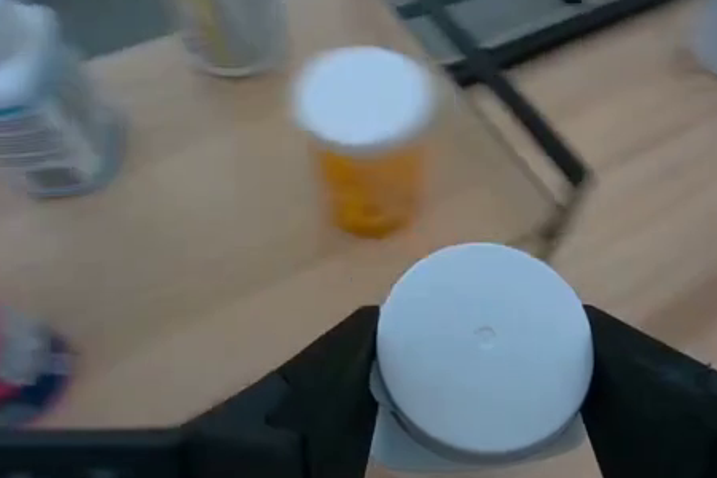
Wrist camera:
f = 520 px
Dragging the mouse pointer from the white cap at (483, 340) to the small white bottle at (5, 85) in this image, which way would it move, right or left?

left

Does moving the orange bottle at (362, 86) leftward, as the camera sees it, eat into the gap between it and the small white bottle at (5, 85)?

yes

With a gradient filter shading the upper part of the frame, which of the white cap at (483, 340) or the orange bottle at (362, 86) receives heavier shading?

the orange bottle

A graduated filter darkens the photo progressively toward its bottom edge. Which of the white cap at (483, 340) or the orange bottle at (362, 86) gets darkened more?

the white cap

Considering only the white cap at (483, 340) and the orange bottle at (362, 86), is the orange bottle at (362, 86) in the background or the foreground?

the background

Is the white cap at (483, 340) most distant from the right or left edge of the photo?

left

